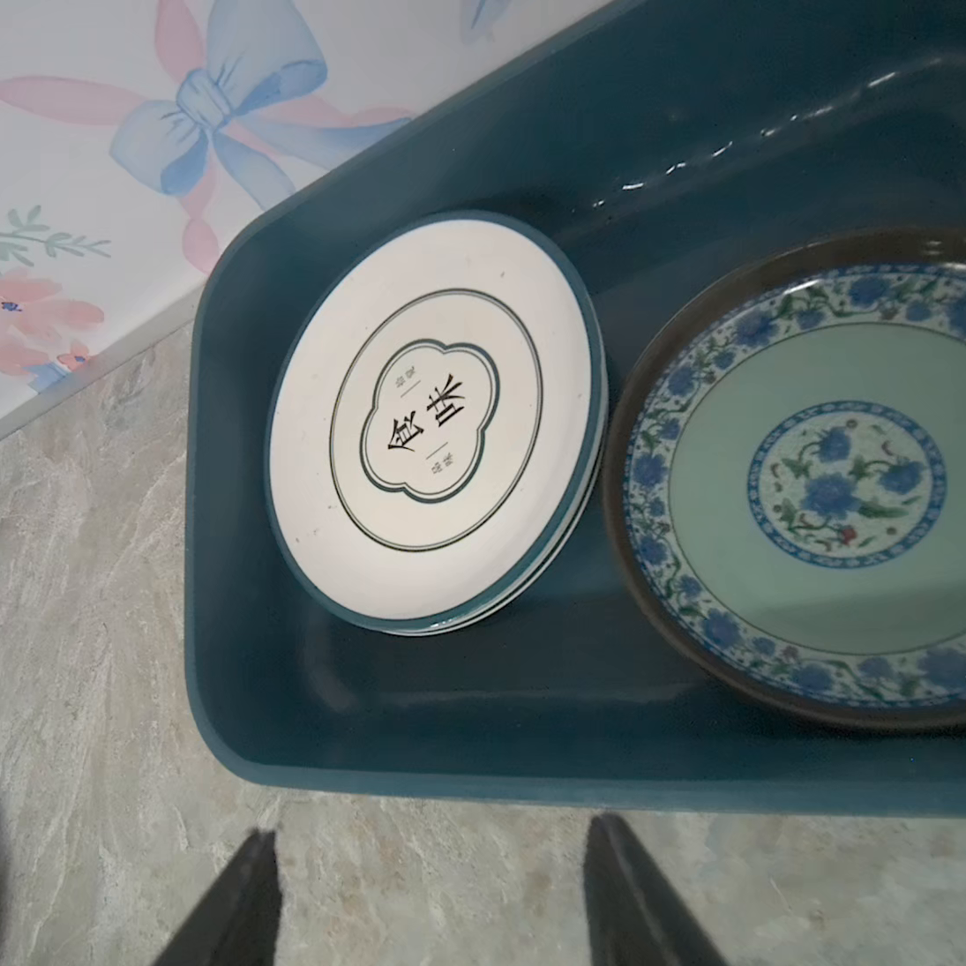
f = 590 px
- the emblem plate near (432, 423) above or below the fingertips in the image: Above
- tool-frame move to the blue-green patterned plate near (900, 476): Right 153mm, then up 16mm, then forward 118mm
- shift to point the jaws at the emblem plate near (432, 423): Right 0mm, then up 6mm
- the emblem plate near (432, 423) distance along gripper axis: 205mm
